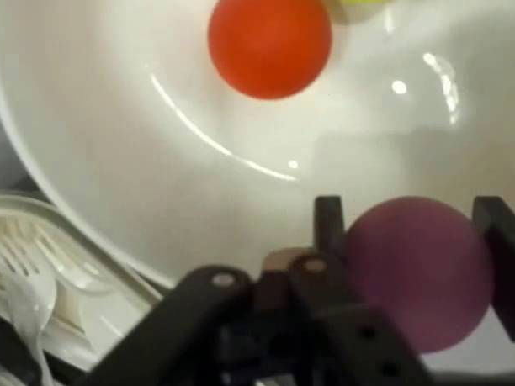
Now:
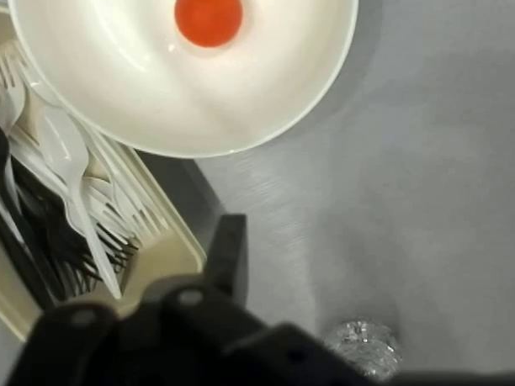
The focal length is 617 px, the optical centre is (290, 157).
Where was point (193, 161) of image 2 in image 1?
hidden
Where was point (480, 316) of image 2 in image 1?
out of view
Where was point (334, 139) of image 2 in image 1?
hidden
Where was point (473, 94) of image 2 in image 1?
out of view
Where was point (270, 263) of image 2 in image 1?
out of view
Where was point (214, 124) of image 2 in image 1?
hidden
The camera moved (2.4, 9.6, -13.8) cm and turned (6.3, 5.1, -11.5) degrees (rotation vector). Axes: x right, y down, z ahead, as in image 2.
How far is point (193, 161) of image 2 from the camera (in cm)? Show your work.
Match in image 1: hidden, so can't triangulate
Depth ≈ 43.0 cm
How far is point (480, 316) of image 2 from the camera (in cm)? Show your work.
Match in image 1: out of view, so can't triangulate
Depth ≈ 48.7 cm
